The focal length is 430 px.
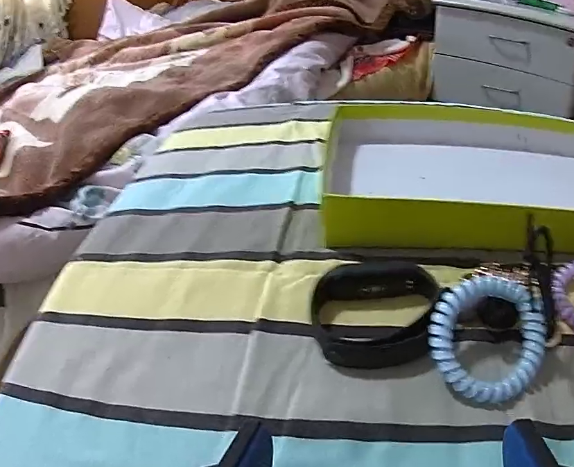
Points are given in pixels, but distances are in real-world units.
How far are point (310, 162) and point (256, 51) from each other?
2.135ft

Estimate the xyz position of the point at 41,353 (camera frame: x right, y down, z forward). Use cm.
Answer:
(-14.0, 5.7, 20.4)

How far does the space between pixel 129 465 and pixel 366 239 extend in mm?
163

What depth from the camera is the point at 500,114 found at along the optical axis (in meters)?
0.31

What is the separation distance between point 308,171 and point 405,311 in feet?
0.50

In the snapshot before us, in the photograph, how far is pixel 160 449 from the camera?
151mm

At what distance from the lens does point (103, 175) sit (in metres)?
0.52

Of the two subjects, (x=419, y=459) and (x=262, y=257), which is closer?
(x=419, y=459)

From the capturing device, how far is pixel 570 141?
30.7 centimetres

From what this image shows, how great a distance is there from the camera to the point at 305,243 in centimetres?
24.3

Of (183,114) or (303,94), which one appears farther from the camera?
(303,94)

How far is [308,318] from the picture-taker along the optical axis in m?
0.20

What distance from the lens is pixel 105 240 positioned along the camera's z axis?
0.914 feet

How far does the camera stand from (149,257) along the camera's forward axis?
0.26m

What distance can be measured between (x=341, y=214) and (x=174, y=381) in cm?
11.7

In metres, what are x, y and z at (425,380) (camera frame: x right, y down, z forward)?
(0.056, 0.060, 0.160)

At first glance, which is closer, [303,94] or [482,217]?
[482,217]

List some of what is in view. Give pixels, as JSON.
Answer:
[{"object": "blue coil tie", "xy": [488, 348]}, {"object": "black band", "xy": [371, 313]}]
